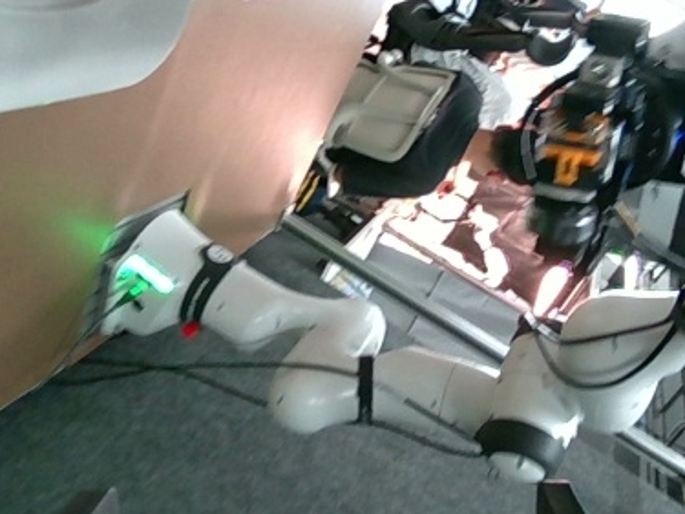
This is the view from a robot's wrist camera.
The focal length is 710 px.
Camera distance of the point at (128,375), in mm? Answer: 1242 millimetres
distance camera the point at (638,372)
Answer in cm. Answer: 67.2 centimetres
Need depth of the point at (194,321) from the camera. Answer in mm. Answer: 1076 millimetres
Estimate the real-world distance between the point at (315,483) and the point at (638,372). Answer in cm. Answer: 69.6 centimetres
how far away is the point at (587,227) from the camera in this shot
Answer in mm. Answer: 479 millimetres
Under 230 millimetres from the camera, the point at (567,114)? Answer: no
